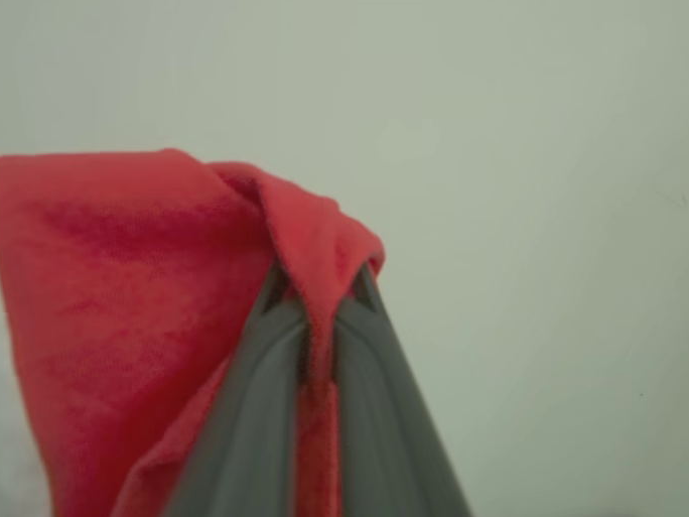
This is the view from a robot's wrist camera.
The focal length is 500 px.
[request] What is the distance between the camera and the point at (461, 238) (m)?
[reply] 0.486 meters
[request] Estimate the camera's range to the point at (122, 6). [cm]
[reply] 28.5 centimeters
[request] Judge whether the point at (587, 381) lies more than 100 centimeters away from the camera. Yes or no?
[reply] no
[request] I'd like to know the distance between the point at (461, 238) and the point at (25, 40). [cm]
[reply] 38.8 centimeters
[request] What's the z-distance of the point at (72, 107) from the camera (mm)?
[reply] 296 millimeters
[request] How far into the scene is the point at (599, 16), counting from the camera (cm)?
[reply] 46.6 centimeters
